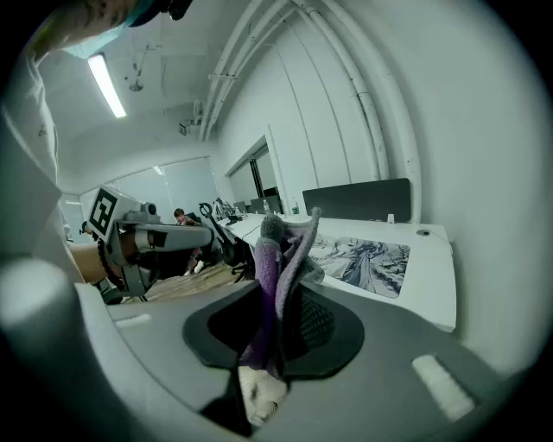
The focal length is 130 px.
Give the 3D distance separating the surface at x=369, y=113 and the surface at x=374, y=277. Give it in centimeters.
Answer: 86.9 centimeters
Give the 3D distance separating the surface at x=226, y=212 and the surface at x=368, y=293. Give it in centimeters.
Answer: 242.1 centimeters
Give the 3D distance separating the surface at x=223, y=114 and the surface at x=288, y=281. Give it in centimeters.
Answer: 333.9 centimeters
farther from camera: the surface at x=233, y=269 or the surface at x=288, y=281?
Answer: the surface at x=233, y=269
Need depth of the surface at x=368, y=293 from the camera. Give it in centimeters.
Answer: 29.2 centimeters
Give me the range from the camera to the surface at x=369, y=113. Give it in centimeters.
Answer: 56.0 centimeters
